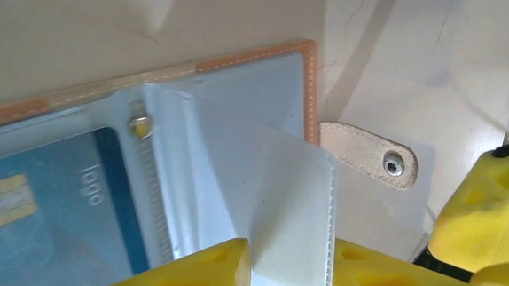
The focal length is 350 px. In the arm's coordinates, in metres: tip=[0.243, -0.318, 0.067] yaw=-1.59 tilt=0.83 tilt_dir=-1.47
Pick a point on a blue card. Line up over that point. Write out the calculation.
Blue card: at (57, 196)
Where the gripper would land: (222, 216)
Offset right in the image ≈ -0.039 m
Offset up in the image ≈ 0.020 m
Image right, in the arm's axes = (cos(yaw), sin(yaw)) = (cos(-1.59), sin(-1.59)) = (-0.019, -1.000)
Image up, in the arm's axes = (-sin(yaw), cos(yaw)) = (1.000, -0.019)
Move = offset right × image right + offset up × image up = -0.039 × (-0.019, -1.000) + 0.020 × (1.000, -0.019) = (0.021, 0.039) m
Goal = tip + move = (0.243, -0.318) + (0.021, 0.039) = (0.264, -0.279) m
Distance to move = √(0.021² + 0.039²) = 0.044 m
Already lined up (within 0.02 m)? 0.044 ≥ 0.02, so no
